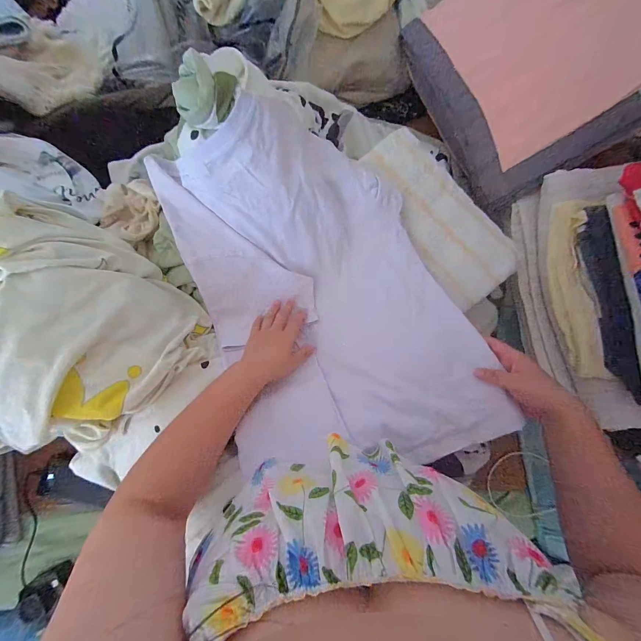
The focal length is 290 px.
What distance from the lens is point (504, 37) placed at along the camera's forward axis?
80.4 centimetres

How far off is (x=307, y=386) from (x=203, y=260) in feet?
0.85

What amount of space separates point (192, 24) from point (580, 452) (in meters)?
1.01

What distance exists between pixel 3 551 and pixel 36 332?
53.4cm

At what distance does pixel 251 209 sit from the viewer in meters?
0.44

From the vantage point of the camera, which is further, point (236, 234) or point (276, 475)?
point (236, 234)

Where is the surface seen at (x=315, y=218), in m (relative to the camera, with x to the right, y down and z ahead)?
(-0.008, -0.168, 0.474)

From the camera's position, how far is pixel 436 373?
41.5 centimetres

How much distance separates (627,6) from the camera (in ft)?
1.97

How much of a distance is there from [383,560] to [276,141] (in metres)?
0.48

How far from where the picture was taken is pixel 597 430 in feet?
1.10

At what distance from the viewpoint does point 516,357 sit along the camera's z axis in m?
0.38

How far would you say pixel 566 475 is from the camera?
13.41 inches

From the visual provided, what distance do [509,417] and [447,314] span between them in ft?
0.53

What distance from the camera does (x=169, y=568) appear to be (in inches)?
11.22

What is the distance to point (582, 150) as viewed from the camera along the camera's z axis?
52.2 cm

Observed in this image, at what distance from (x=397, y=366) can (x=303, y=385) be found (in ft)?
0.47

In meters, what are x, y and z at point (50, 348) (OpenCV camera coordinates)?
(-0.315, 0.033, 0.333)

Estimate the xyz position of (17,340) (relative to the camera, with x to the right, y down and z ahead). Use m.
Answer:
(-0.349, 0.023, 0.329)

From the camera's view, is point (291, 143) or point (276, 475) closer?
point (276, 475)

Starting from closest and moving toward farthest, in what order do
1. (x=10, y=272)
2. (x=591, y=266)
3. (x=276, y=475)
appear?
(x=276, y=475)
(x=10, y=272)
(x=591, y=266)

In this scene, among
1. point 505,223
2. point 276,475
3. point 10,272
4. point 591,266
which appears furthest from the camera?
point 505,223

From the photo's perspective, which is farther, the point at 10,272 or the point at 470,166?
the point at 470,166
